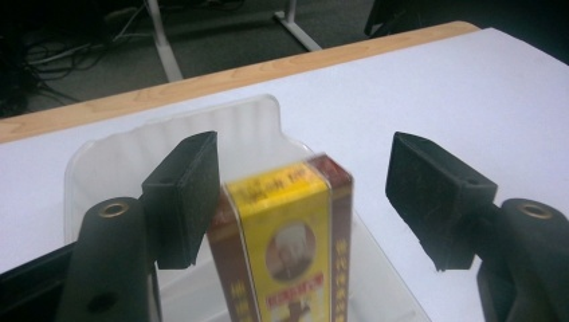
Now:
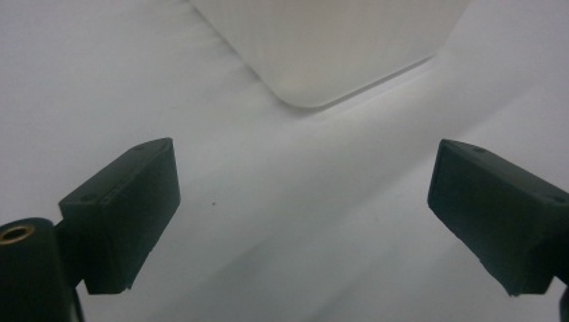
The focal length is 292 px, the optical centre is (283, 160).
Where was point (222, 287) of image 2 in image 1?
out of view
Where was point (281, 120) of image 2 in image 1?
out of view
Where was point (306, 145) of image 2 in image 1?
out of view
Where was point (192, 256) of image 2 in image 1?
out of view
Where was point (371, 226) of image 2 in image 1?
out of view
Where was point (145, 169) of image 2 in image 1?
on the gripper
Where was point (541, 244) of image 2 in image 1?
on the gripper
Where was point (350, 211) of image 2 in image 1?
out of view
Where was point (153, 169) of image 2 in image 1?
on the gripper
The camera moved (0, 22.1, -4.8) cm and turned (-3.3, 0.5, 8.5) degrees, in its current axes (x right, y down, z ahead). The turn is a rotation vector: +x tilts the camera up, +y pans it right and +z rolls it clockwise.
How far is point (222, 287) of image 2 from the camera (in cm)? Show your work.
Match in image 1: out of view, so can't triangulate
Depth ≈ 11.1 cm
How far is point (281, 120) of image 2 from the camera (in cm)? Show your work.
Match in image 1: out of view, so can't triangulate
Depth ≈ 16.4 cm
